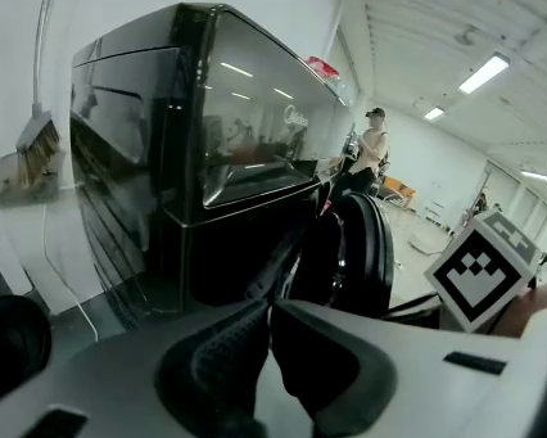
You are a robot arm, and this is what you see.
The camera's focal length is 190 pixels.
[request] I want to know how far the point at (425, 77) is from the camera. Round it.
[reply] 2.50 metres
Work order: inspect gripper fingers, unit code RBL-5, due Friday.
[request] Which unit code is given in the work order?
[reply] RBL-5
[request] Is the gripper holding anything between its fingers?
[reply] Nothing that can be seen
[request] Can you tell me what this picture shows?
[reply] A wide-angle view from a gripper with dark fingers shows a large glossy black object with a window, a cube with a black-and-white marker pattern, and a person in a cap standing in a bright white room.
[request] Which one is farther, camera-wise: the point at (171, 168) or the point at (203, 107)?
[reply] the point at (171, 168)
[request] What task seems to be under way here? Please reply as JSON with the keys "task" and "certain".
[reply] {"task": "unclear; the empty gripper is near a large glossy black object", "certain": false}
